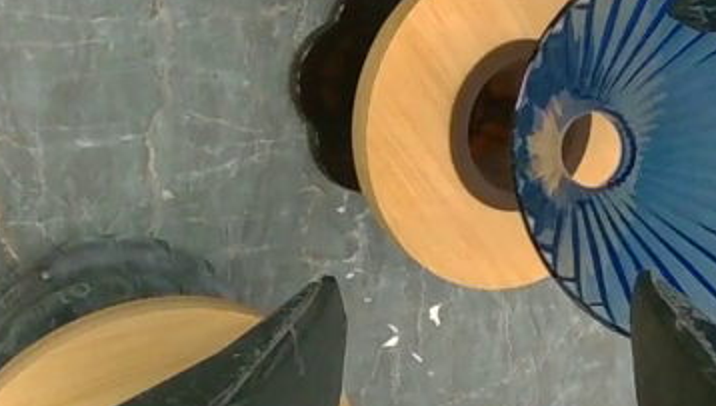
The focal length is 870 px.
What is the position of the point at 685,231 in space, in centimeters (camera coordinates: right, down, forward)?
(8.8, 0.8, 22.2)

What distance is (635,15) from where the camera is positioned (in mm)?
206

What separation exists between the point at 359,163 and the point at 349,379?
0.156m

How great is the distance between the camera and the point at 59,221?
1.108ft

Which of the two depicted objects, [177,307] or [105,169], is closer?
[177,307]

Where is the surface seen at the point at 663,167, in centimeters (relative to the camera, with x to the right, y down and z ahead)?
(8.5, -1.0, 23.0)

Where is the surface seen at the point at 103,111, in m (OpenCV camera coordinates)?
(-0.091, -0.034, 0.335)

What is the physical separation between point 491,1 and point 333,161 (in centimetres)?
11.5

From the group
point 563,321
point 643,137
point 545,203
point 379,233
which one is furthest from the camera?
point 563,321

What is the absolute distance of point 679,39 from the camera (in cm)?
21.3

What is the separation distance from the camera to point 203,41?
0.343 meters

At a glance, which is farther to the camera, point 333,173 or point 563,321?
point 563,321

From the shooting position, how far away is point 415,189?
286 millimetres

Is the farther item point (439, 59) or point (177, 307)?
point (439, 59)

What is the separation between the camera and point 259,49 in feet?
1.155

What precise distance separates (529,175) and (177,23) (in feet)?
0.595

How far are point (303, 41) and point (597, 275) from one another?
0.191 m

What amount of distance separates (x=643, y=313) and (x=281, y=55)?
0.248m

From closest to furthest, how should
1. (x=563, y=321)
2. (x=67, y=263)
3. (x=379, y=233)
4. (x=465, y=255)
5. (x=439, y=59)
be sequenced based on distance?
(x=439, y=59), (x=465, y=255), (x=67, y=263), (x=379, y=233), (x=563, y=321)

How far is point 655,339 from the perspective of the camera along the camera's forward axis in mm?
124

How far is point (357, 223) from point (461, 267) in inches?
3.76

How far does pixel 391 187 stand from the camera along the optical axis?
28.2cm

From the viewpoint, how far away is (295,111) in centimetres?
36.5
